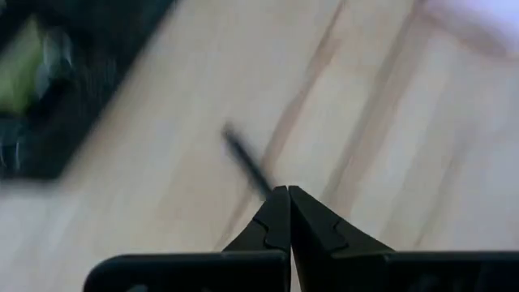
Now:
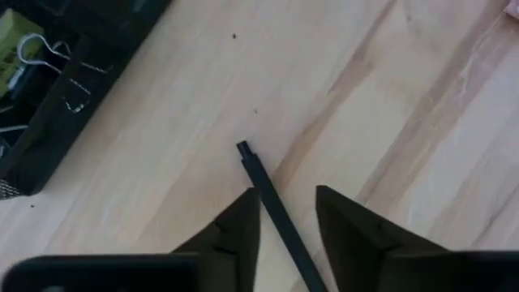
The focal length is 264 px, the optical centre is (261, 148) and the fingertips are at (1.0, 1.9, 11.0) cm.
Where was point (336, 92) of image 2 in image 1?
[307, 78]
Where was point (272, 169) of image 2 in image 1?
[261, 152]
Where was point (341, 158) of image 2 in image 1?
[318, 135]
